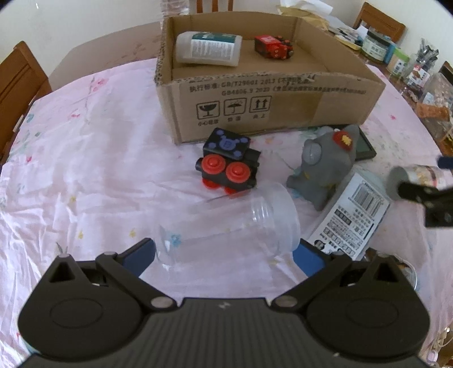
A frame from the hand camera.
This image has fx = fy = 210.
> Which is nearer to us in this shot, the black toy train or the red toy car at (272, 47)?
black toy train
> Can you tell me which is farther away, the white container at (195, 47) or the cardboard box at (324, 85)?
white container
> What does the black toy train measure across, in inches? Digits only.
1.8
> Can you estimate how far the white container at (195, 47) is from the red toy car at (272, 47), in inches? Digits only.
4.9
